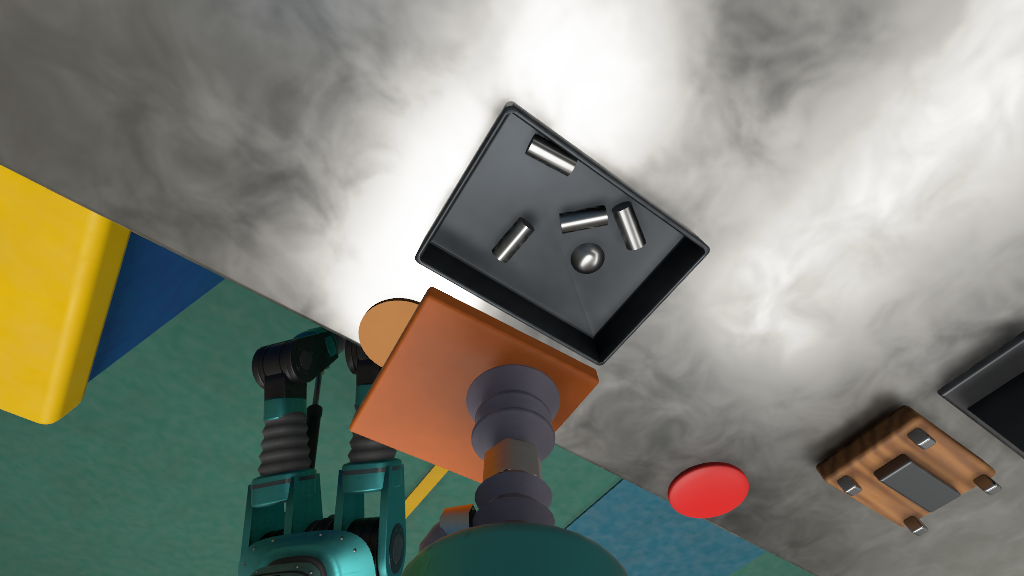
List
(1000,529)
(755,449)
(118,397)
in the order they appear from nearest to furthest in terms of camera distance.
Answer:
(755,449), (1000,529), (118,397)

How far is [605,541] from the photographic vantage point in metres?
1.90

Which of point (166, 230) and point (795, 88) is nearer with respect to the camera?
point (795, 88)

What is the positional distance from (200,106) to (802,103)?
0.43 m

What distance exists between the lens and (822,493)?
50.1cm

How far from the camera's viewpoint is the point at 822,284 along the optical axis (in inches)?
14.81

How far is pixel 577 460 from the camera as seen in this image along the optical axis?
66.34 inches

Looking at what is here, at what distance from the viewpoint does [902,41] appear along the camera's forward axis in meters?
0.29

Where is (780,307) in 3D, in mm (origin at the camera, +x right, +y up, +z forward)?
(239, -17, 387)

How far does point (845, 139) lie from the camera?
321mm

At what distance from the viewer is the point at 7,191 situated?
51.0 cm

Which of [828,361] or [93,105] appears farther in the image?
[828,361]

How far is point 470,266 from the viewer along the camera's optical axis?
36.3 centimetres

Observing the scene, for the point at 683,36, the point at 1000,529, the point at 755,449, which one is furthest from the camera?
the point at 1000,529

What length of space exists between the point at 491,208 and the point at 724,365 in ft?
0.89

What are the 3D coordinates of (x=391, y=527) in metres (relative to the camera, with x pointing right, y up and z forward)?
(-0.218, -0.432, 0.783)

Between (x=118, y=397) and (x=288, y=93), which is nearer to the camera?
(x=288, y=93)

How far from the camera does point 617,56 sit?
0.30m

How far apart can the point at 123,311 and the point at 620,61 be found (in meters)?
0.86

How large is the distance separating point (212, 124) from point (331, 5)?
0.407 feet

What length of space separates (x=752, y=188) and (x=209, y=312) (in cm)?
155.5

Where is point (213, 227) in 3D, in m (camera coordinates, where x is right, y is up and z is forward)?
(-0.242, 0.049, 0.352)

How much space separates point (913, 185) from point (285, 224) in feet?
1.63
